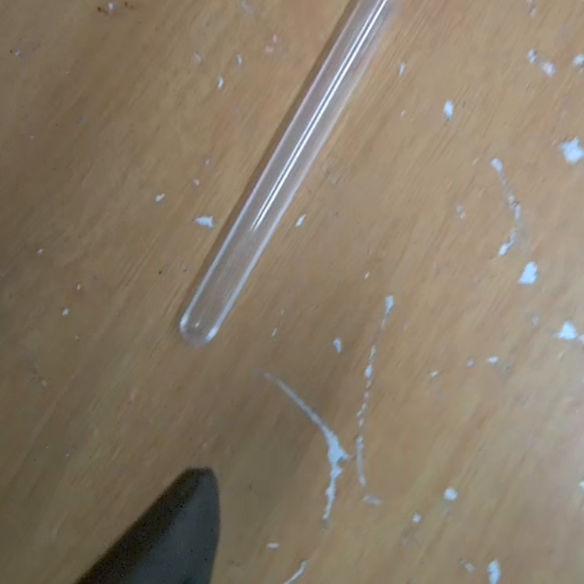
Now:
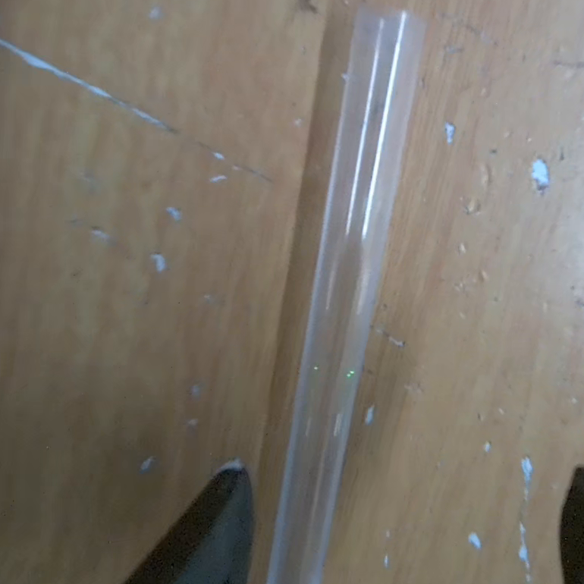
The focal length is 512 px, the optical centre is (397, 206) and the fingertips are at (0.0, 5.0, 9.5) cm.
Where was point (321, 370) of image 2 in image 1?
[280, 178]
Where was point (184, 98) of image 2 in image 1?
[269, 5]
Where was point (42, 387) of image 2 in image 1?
[127, 128]
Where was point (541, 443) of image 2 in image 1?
[404, 288]
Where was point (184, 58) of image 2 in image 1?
out of view
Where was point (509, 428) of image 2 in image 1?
[385, 268]
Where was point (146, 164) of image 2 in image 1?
[236, 30]
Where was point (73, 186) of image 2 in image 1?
[196, 29]
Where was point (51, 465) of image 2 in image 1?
[110, 175]
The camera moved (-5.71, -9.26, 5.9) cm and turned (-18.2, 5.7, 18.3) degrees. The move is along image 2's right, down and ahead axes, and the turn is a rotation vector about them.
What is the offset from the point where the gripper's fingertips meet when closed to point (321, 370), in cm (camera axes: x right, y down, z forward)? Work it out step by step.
Match in image 1: (280, 178)
Lens distortion: small
Corrected for the turn = (280, 178) rotated by (18.2, -5.7, -18.3) degrees = (186, 57)
Shift in y = 57 - 370 = -313 px
Pixels from centre = 57 - 206 = -149 px
Depth = (focal length × move down - pixels from centre × move ahead) / shift = (512 × (-9.26) - (-149) × 5.9) / (-313) = (-4741.12 - (-879.1)) / (-313) = -3862.02 / (-313) = 12.3 cm
Right of the camera ≈ -1.8 cm
Down from the camera ≈ 3.7 cm
From the fingertips = (right, down, depth) - fingertips = (-1.8, 3.7, 12.3) - (0.0, 5.0, 9.5) = (-1.8, -1.3, 2.8) cm
Between the fingers? no
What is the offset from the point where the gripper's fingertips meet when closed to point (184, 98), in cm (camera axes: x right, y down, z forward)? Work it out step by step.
Match in image 1: (269, 5)
Lens distortion: small
Corrected for the turn = (269, 5) rotated by (18.2, -5.7, -18.3) degrees = (82, -151)
Shift in y = -151 - 98 = -249 px
Pixels from centre = -151 - 206 = -357 px
Depth = (focal length × move down - pixels from centre × move ahead) / shift = (512 × (-9.26) - (-357) × 5.9) / (-249) = (-4741.12 - (-2106.3)) / (-249) = -2634.82 / (-249) = 10.6 cm
Right of the camera = (x - centre x) × depth / focal length = (184 - 397) × 10.6 / 512 = -4.4 cm
Down from the camera = (y - centre y) × depth / focal length = (98 - 206) × 10.6 / 512 = -2.2 cm
From the fingertips = (right, down, depth) - fingertips = (-4.4, -2.2, 10.6) - (0.0, 5.0, 9.5) = (-4.4, -7.2, 1.1) cm
Between the fingers? no
